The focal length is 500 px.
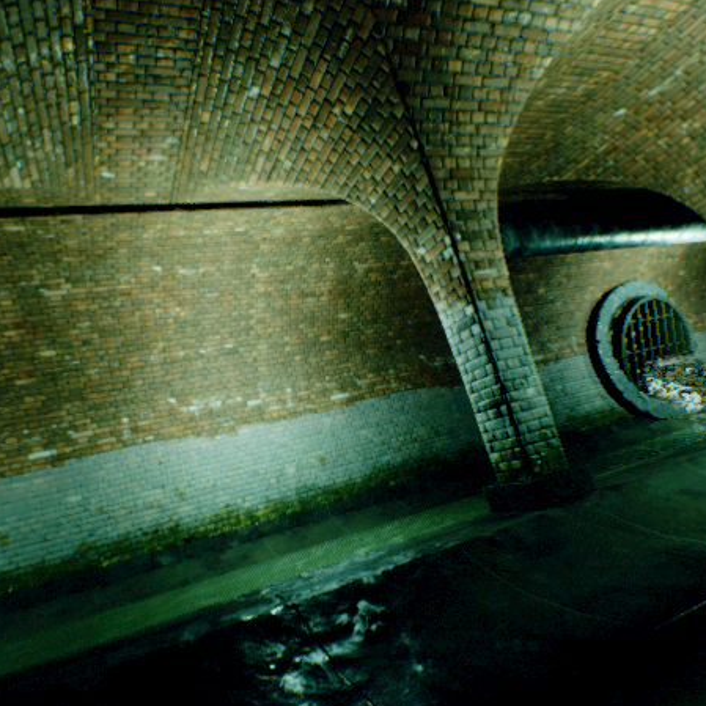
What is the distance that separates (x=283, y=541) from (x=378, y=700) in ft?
19.1

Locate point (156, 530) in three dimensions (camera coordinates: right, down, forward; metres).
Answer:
(-3.02, 2.73, 7.25)

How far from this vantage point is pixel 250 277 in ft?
26.8

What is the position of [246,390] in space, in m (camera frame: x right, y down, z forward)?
(-1.88, 0.67, 8.53)

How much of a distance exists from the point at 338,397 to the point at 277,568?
353cm

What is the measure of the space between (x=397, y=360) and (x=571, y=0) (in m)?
6.27

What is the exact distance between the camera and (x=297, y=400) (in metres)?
8.93

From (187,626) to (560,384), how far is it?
10.6 meters

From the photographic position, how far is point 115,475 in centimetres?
724

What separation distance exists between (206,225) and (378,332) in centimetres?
424

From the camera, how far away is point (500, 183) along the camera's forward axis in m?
8.38

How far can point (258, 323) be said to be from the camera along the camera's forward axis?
8.61 metres

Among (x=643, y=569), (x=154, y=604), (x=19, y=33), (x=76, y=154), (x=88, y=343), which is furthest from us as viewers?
(x=88, y=343)

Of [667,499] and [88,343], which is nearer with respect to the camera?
[667,499]

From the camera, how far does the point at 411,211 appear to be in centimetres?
493

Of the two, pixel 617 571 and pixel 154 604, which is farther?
pixel 154 604

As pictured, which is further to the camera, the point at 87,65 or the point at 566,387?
the point at 566,387

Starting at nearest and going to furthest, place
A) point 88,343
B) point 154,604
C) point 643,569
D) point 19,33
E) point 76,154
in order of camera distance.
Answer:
1. point 643,569
2. point 19,33
3. point 76,154
4. point 154,604
5. point 88,343

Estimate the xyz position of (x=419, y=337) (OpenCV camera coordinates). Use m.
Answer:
(1.27, -0.28, 10.39)

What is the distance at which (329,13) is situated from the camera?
13.3ft

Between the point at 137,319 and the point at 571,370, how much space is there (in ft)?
31.2

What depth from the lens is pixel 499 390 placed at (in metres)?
4.44

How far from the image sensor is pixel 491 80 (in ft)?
15.6
